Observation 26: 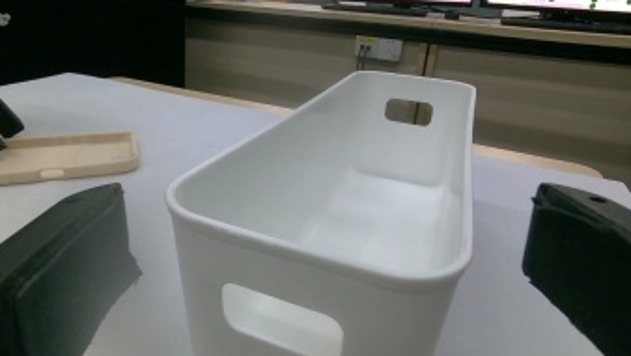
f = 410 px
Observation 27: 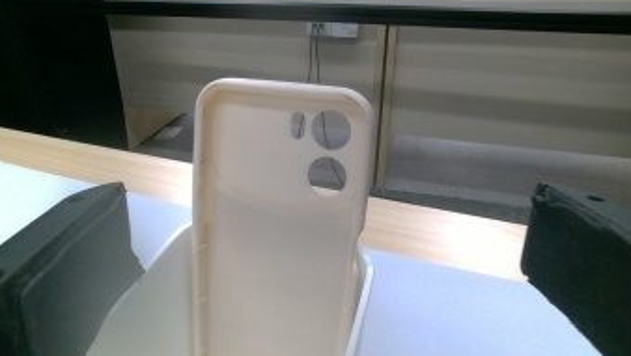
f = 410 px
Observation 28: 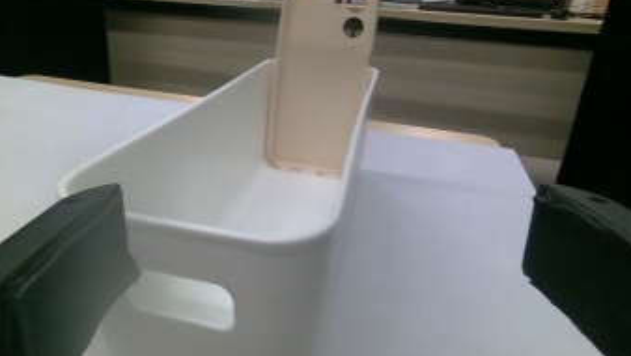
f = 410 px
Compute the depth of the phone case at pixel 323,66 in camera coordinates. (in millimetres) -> 356 mm.
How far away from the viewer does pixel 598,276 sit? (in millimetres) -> 76 mm.
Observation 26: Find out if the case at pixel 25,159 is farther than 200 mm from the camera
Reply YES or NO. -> YES.
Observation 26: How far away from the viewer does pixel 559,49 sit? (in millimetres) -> 1026 mm.
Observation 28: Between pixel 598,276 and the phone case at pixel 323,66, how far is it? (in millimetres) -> 306 mm.
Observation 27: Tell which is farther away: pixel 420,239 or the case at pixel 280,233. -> Pixel 420,239.
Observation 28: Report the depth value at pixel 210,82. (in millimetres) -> 1687 mm.
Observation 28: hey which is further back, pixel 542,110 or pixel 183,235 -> Pixel 542,110.
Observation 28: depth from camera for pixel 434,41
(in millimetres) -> 1471 mm.
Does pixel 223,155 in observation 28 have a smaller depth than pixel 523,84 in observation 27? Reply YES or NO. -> YES.
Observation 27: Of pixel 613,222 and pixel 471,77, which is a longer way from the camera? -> Pixel 471,77.
